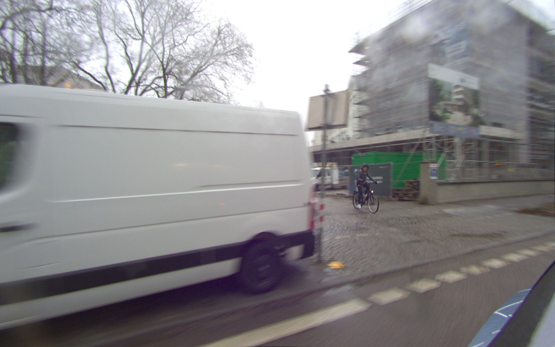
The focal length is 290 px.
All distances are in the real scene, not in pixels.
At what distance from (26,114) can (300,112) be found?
10.3 ft

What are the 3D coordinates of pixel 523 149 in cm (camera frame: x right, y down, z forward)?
(2669, -216, 3063)

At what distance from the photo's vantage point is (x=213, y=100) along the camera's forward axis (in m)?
3.56

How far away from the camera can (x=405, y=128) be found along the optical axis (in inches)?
1402

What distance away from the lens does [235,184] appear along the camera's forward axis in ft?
11.9

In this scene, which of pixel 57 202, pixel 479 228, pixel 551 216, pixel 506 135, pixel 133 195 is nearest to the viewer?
pixel 57 202

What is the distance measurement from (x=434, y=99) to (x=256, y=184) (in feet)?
46.1

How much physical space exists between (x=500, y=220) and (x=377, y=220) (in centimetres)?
415

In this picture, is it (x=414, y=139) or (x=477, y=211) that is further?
(x=414, y=139)

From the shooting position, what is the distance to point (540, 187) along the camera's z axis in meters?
19.0

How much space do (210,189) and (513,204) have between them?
50.1 ft

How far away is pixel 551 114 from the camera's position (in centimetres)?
4124

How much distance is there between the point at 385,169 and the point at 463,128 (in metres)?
4.77

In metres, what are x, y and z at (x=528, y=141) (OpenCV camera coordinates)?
(30.99, -3.38, 34.90)

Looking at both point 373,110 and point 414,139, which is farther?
point 373,110

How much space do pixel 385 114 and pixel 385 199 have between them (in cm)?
2802

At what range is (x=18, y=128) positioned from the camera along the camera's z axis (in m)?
2.51

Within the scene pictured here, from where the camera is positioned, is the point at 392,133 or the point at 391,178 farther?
the point at 392,133

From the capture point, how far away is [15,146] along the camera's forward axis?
2539 millimetres

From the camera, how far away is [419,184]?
16.3 meters

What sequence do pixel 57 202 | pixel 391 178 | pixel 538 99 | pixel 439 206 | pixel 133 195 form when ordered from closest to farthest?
1. pixel 57 202
2. pixel 133 195
3. pixel 439 206
4. pixel 391 178
5. pixel 538 99

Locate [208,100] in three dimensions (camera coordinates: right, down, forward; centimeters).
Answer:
(-79, -83, 352)

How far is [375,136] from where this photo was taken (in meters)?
35.2
